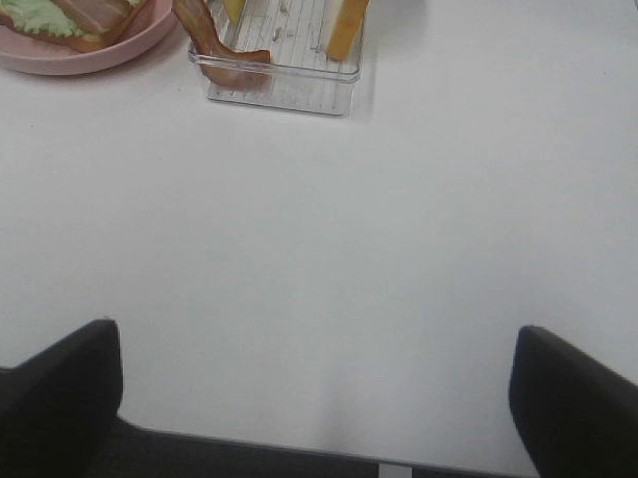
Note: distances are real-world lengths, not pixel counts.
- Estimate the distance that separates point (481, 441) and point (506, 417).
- 2.2cm
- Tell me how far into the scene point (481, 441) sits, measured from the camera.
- 31.2cm
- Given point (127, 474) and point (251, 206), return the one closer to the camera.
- point (127, 474)
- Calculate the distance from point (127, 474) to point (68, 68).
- 30.5cm
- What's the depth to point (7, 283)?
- 34.4cm
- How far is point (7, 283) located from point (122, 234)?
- 7.6cm
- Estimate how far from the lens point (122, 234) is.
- 36.6cm
